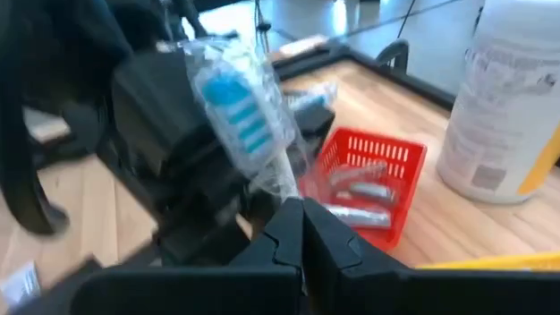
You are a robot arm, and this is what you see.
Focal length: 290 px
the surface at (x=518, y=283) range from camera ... 35 mm.
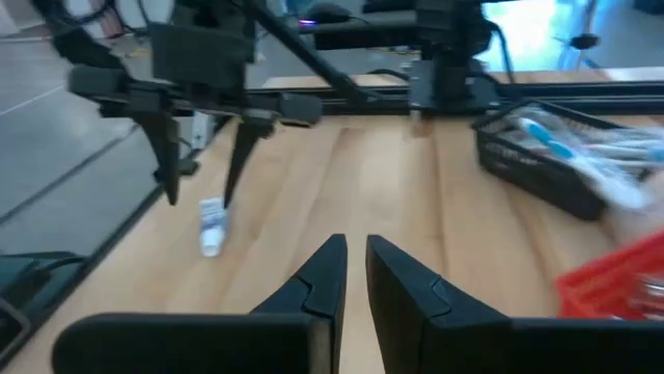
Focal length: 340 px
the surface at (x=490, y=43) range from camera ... 455 mm.
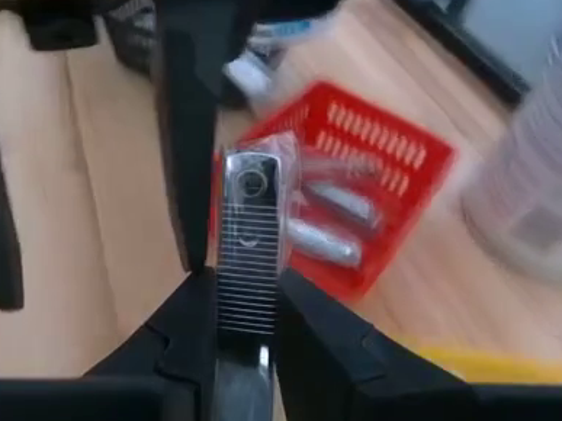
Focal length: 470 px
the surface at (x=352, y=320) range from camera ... 80 mm.
